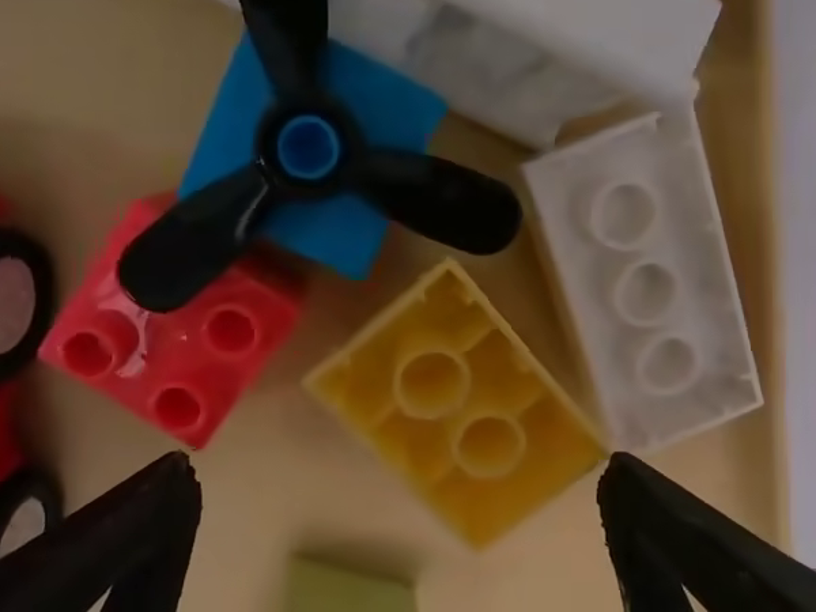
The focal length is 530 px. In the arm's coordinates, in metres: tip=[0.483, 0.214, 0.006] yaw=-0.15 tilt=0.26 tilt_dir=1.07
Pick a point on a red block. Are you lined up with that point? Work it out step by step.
Red block: pixel (177, 327)
Spot straight below the gripper: (394, 478)
Gap right in the picture ~ -0.036 m
Gap up in the picture ~ 0.029 m
Picture right, in the arm's axes = (cos(yaw), sin(yaw)) = (cos(-0.15), sin(-0.15)) = (0.989, -0.149)
Picture up, in the arm's axes = (-sin(yaw), cos(yaw)) = (0.149, 0.989)
Move = gap right * picture right + gap up * picture up = -0.036 * (0.989, -0.149) + 0.029 * (0.149, 0.989) = (-0.031, 0.034) m
Goal = tip + move = (0.483, 0.214) + (-0.031, 0.034) = (0.452, 0.248) m
Distance to move = sqrt((-0.031)**2 + 0.034**2) = 0.046 m
Lined up (within 0.02 m)? 0.046 >= 0.02, so no
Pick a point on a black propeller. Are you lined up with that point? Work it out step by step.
Black propeller: pixel (308, 148)
Spot straight below the gripper: (394, 478)
Gap right in the picture ~ -0.013 m
Gap up in the picture ~ 0.058 m
Picture right, in the arm's axes = (cos(yaw), sin(yaw)) = (cos(-0.15), sin(-0.15)) = (0.989, -0.149)
Picture up, in the arm's axes = (-sin(yaw), cos(yaw)) = (0.149, 0.989)
Move = gap right * picture right + gap up * picture up = -0.013 * (0.989, -0.149) + 0.058 * (0.149, 0.989) = (-0.004, 0.059) m
Goal = tip + move = (0.483, 0.214) + (-0.004, 0.059) = (0.479, 0.273) m
Distance to move = sqrt((-0.004)**2 + 0.059**2) = 0.059 m
Lined up (within 0.02 m)? 0.059 >= 0.02, so no
